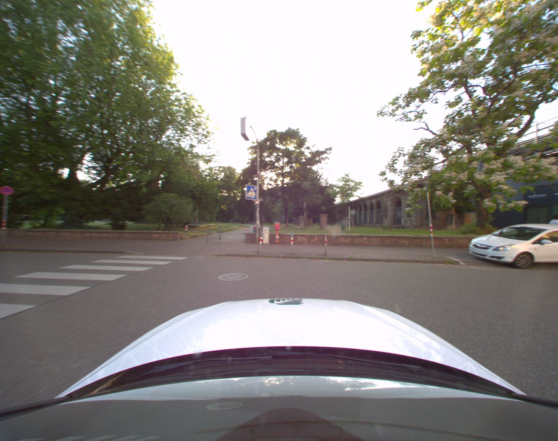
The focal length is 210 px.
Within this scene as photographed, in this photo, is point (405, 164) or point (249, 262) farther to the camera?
point (405, 164)

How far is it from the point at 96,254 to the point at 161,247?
265 centimetres

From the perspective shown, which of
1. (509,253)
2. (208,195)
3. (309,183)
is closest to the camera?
(509,253)

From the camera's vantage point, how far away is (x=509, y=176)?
825cm

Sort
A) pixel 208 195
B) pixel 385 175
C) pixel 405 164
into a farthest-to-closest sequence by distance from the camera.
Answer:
pixel 208 195, pixel 385 175, pixel 405 164

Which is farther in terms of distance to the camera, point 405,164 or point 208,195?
point 208,195

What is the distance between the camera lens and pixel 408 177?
939 cm

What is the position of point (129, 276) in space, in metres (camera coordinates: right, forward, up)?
(-4.31, 5.85, -1.57)

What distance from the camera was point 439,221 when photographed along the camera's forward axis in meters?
25.3

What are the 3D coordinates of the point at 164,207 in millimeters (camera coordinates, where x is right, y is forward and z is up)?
(-8019, 14147, 816)

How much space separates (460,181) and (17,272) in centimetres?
1553

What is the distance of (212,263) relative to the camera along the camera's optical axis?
7599 millimetres

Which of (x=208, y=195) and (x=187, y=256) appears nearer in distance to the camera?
(x=187, y=256)

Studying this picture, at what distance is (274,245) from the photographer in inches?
462

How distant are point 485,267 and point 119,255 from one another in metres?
15.0

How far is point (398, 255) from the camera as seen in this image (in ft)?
30.6

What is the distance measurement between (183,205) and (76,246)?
20.2ft

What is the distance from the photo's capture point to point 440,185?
904cm

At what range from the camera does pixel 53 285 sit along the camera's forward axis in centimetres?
504

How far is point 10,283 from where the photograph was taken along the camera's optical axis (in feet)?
17.0

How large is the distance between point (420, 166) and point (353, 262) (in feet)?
16.7

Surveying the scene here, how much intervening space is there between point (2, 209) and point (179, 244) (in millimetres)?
19805

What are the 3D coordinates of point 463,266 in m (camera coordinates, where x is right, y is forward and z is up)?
(6.70, 7.76, -1.71)
